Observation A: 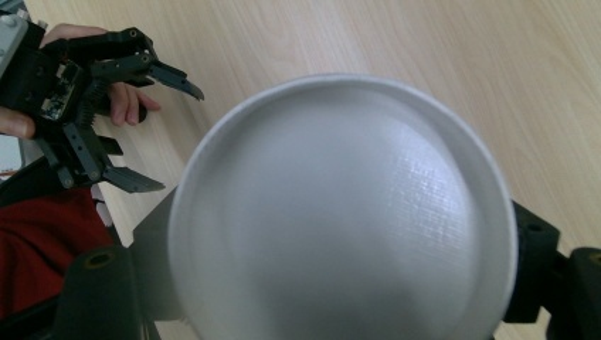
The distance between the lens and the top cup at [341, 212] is 76 millimetres.
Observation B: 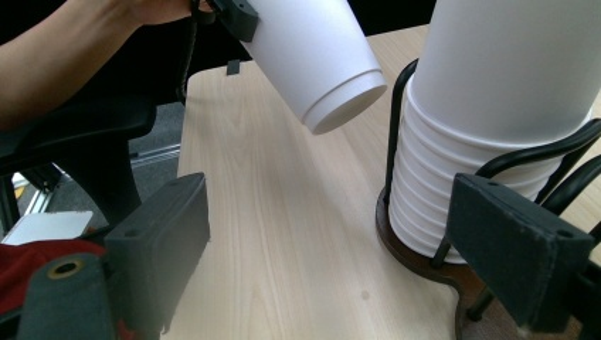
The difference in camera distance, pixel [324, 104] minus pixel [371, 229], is -69 millimetres.
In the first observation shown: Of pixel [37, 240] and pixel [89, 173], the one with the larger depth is pixel [37, 240].
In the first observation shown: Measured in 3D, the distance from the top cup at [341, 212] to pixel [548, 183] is 329 millimetres.
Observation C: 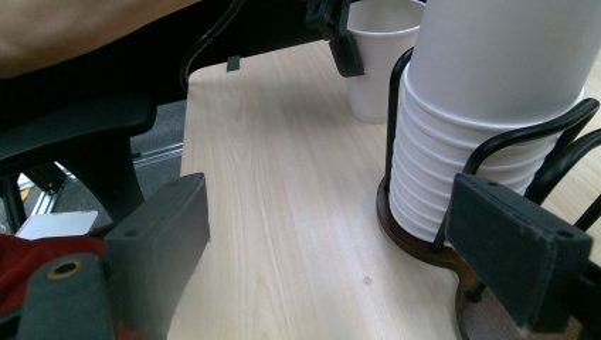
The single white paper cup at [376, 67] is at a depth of 291 millimetres.
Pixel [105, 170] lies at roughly 458 millimetres from the camera.
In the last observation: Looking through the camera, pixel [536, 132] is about 134 millimetres away.
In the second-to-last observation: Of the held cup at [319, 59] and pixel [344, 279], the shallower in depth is the held cup at [319, 59].
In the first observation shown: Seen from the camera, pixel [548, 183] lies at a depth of 304 millimetres.
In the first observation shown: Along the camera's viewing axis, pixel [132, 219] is 338 millimetres out.
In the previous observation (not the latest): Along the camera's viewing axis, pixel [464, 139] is 147 millimetres out.
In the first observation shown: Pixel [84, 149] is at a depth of 228 millimetres.
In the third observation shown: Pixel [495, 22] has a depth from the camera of 123 millimetres.
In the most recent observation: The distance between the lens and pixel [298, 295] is 228 millimetres.
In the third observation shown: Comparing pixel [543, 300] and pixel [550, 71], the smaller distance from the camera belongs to pixel [543, 300].
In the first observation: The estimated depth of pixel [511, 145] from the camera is 307 millimetres.
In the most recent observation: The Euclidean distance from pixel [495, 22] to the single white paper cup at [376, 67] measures 172 millimetres.
